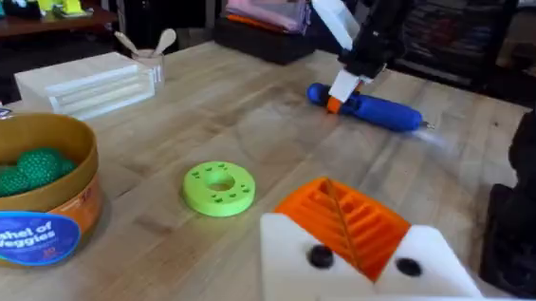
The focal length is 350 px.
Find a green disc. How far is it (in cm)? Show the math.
Pixel: (218, 181)
Edges: (183, 188), (254, 188)
Size in the image = 254 − 183 = 71 px
Actual size ≈ 8.5 cm
Distance from the camera = focal length × actual size ÷ size in the image = 350 × 8.5 ÷ 71 = 41.9 cm
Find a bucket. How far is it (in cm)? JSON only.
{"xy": [24, 229], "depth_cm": 28.0}
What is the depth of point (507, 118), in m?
0.69
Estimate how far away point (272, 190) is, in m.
0.45
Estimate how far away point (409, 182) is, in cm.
48.9
